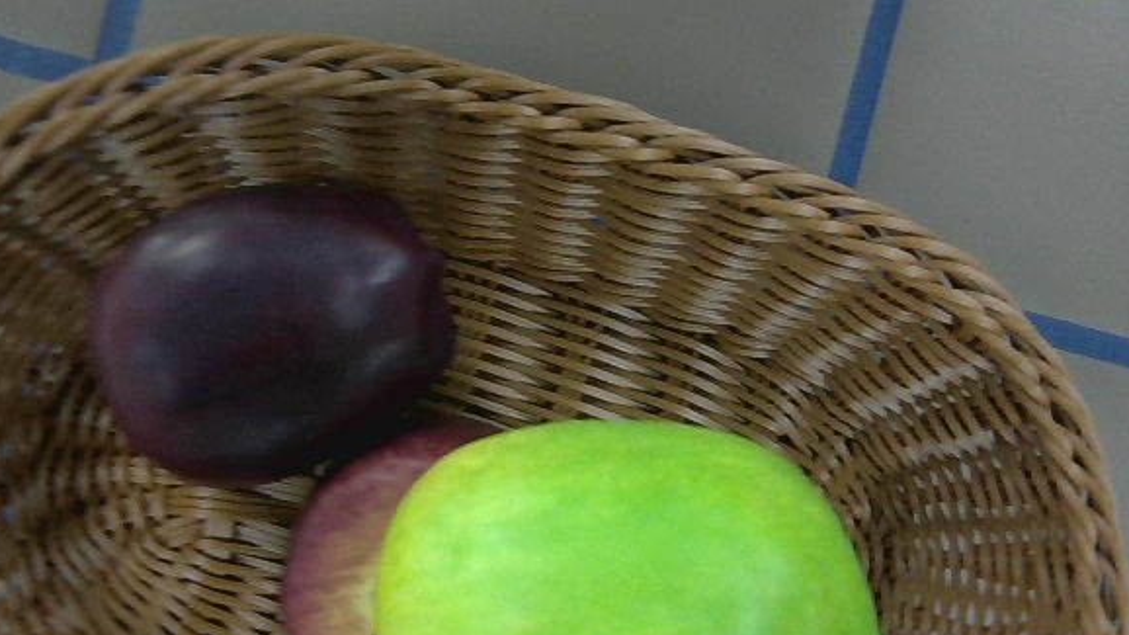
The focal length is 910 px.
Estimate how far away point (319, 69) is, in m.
0.223
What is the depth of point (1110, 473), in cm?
31.4
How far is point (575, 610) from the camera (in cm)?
11.7
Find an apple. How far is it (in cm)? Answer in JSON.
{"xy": [624, 606], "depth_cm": 11.7}
